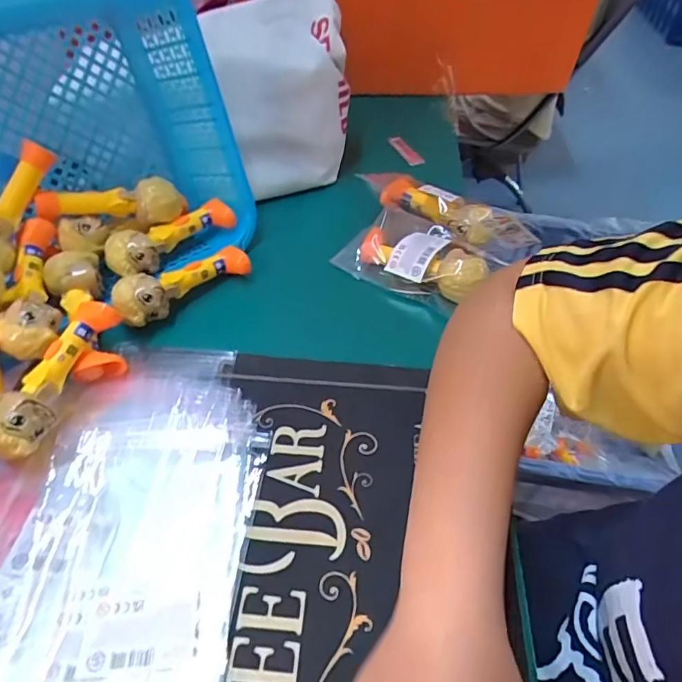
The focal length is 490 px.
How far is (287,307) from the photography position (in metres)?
0.506

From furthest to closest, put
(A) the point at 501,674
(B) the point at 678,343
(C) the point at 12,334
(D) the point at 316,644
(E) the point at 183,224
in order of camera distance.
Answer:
(E) the point at 183,224 > (C) the point at 12,334 > (D) the point at 316,644 > (B) the point at 678,343 > (A) the point at 501,674

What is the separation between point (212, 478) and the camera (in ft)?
1.109

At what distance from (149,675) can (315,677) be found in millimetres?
89

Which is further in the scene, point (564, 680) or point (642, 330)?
point (564, 680)

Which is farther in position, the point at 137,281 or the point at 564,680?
the point at 137,281

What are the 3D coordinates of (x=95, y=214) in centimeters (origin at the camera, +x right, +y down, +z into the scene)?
(-22.2, -11.4, 44.4)

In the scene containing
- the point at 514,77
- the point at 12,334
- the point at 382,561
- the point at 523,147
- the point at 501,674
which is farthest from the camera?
the point at 523,147

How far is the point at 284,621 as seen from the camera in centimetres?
28.6

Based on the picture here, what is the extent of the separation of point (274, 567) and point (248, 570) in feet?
0.051

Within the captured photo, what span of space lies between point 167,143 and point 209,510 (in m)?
0.364

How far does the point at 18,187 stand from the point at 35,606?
0.312 metres

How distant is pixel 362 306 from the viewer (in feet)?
1.572

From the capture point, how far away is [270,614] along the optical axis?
0.945 ft

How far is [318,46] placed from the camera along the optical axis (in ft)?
1.684

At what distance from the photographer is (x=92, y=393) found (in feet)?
1.257

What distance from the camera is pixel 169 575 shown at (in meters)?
0.296

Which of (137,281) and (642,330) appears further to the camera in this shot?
(137,281)

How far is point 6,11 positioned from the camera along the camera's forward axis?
1.264 ft

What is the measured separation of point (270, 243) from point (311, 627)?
0.368 meters

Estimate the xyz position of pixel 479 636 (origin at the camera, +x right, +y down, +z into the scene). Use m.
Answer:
(0.063, 0.134, 0.223)

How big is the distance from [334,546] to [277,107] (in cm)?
42.7

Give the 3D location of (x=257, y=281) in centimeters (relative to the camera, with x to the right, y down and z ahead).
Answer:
(-8.4, -6.0, 49.8)
